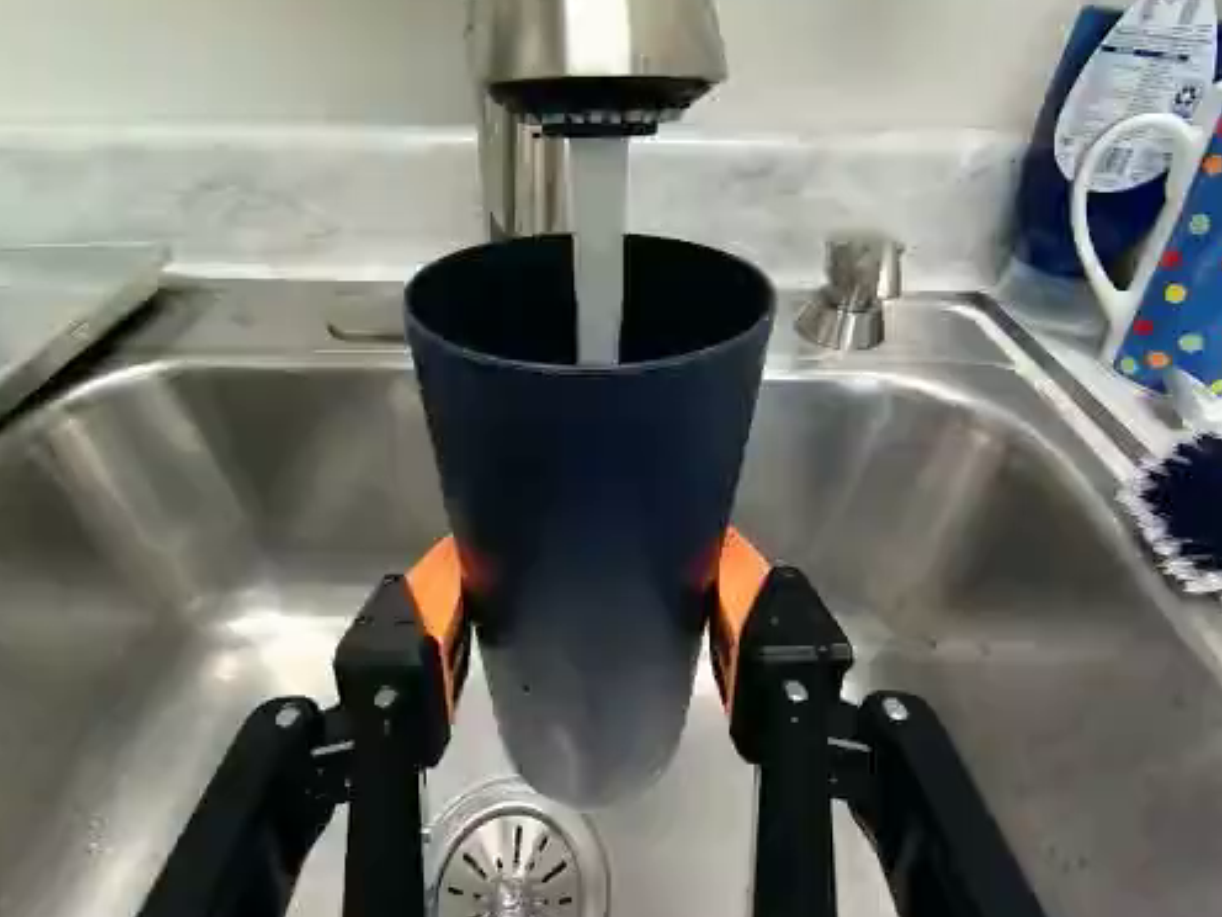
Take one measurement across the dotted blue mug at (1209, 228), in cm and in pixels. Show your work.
Physical size ≈ 14.3 cm
Edges: (1209, 92), (1209, 385)
Apparent size = 385 - 92 = 293 px
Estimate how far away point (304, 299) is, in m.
0.404
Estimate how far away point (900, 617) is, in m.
0.384
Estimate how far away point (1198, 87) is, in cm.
28.2
